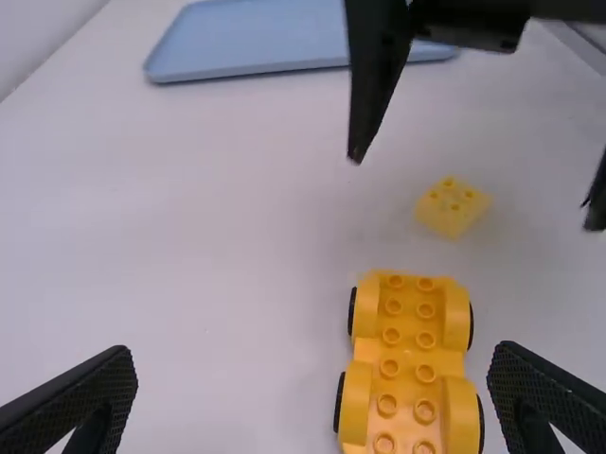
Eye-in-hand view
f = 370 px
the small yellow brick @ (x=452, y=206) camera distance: 24 cm.
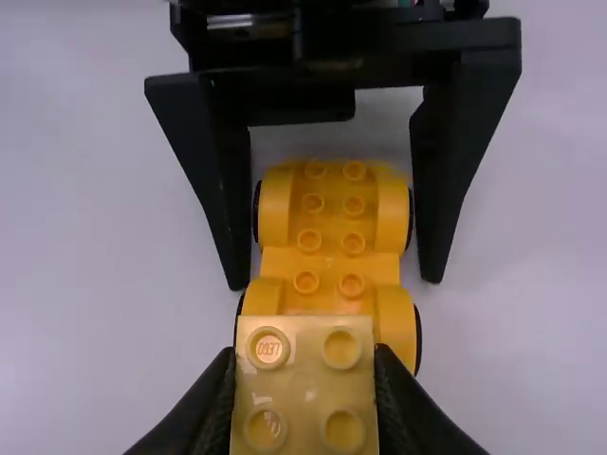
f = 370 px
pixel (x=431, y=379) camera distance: 14 cm.
